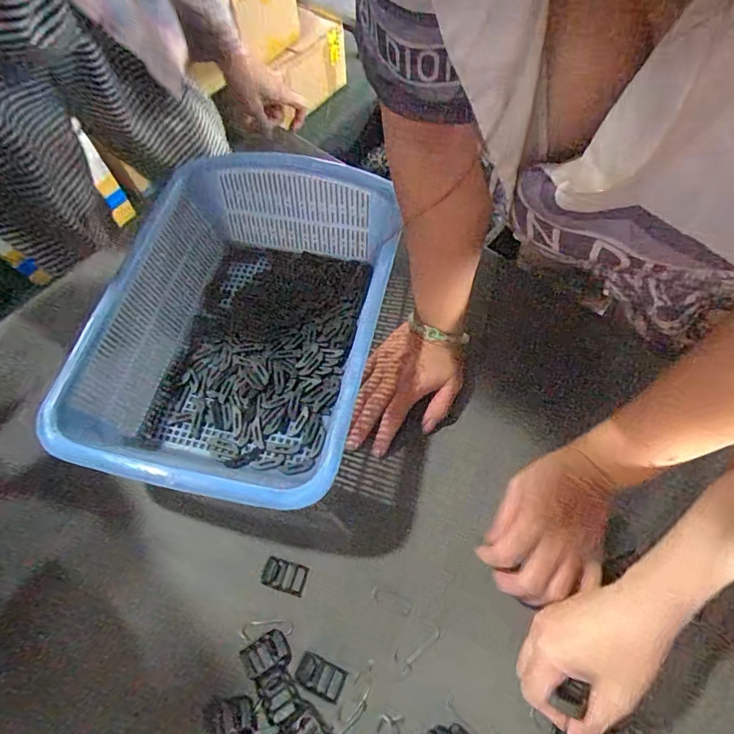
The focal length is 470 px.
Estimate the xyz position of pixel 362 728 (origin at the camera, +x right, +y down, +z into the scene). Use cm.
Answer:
(-0.4, 28.7, 35.8)

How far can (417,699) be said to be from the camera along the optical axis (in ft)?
1.206

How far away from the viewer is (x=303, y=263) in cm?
57.1

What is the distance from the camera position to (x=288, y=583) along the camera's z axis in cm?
41.3

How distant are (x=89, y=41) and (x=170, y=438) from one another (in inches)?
16.98

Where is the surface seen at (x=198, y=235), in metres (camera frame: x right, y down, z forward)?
(-0.195, -0.150, 0.543)

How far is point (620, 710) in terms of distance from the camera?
29.8 cm

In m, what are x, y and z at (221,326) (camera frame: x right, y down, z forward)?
(-0.168, -0.046, 0.540)

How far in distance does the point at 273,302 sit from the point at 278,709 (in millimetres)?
399

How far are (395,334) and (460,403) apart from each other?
101mm

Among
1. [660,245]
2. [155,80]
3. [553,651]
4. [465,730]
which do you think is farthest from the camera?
[155,80]

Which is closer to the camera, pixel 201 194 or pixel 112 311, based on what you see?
pixel 112 311

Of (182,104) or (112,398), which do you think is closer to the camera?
(112,398)

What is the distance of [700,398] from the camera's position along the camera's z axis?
33.1 centimetres

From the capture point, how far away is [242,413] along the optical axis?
0.489 meters

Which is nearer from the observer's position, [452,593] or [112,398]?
[452,593]

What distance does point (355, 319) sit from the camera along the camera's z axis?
0.530 meters

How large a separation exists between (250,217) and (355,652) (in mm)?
476

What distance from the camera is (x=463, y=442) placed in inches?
18.66

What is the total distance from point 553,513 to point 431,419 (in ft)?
0.483

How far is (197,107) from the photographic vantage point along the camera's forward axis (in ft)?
2.360

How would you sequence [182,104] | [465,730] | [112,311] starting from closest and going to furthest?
1. [465,730]
2. [112,311]
3. [182,104]

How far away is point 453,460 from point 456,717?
21.4 cm
